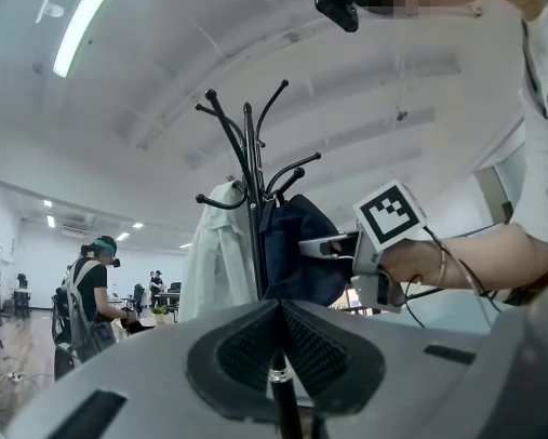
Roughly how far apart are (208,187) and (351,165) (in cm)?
379.5

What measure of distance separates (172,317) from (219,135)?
2.828 metres

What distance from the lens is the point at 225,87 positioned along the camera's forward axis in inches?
70.79

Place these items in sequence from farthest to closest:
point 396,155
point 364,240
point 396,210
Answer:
point 396,155 > point 364,240 > point 396,210

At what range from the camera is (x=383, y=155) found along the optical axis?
3577 millimetres

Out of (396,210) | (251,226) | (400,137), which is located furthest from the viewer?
(400,137)

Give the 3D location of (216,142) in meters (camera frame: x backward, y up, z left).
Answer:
(-2.754, 1.430, 1.063)

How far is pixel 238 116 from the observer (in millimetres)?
2330

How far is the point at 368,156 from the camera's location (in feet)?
11.975

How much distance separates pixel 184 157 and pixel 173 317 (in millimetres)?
2838

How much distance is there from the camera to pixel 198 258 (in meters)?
0.414

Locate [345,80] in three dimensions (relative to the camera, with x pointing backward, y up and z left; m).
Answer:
(-1.876, 2.092, -1.070)

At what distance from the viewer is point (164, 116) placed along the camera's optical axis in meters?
1.874

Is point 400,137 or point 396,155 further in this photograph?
point 396,155

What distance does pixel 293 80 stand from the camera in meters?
1.870

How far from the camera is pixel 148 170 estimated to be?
2.615 metres

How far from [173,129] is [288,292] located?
302.7cm

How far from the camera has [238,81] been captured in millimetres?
1765

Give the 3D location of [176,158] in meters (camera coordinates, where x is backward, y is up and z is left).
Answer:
(-2.877, 1.222, 1.956)

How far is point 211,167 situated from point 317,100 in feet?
8.208

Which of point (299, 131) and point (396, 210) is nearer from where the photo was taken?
point (396, 210)

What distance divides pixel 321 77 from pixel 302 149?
1.620 meters

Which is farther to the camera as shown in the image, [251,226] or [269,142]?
[269,142]
